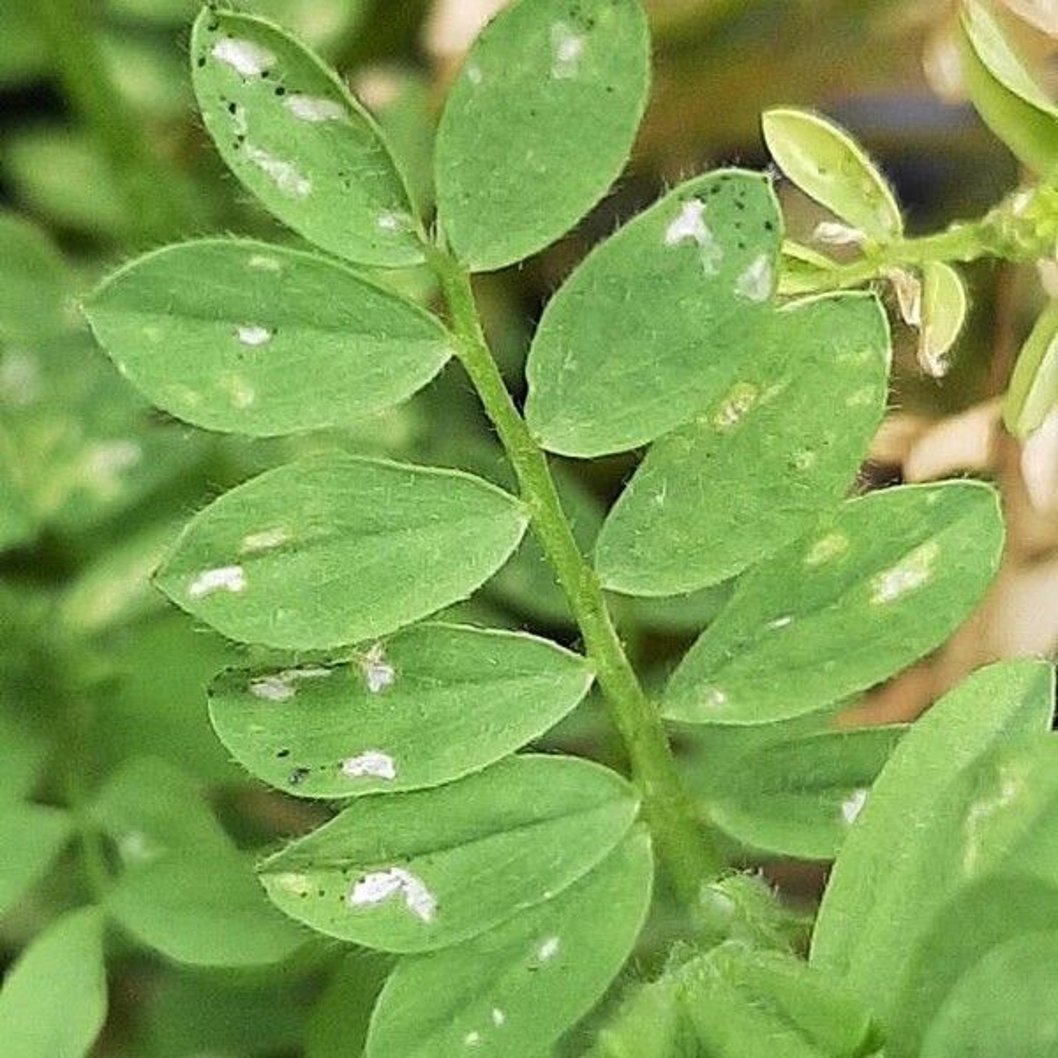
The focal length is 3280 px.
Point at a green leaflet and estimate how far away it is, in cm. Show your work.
Location: (397, 709)
Opposite edges: (221, 737), (591, 678)
Size in pixels = sqrt((591 - 221)**2 + (737 - 678)**2) = 375 px
Physical size ~ 1.0 cm
Depth = focal length * physical size / size in pixels = 3280 * 1.0 / 375 = 8.7 cm
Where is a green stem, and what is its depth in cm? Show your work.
Location: (588, 609)
Opposite edges: (439, 254), (699, 910)
Size in pixels = sqrt((699 - 439)**2 + (910 - 254)**2) = 706 px
Physical size ~ 2.0 cm
Depth = focal length * physical size / size in pixels = 3280 * 2.0 / 706 = 9.3 cm
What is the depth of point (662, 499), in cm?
9.1
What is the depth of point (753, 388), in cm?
9.0
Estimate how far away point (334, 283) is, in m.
0.089
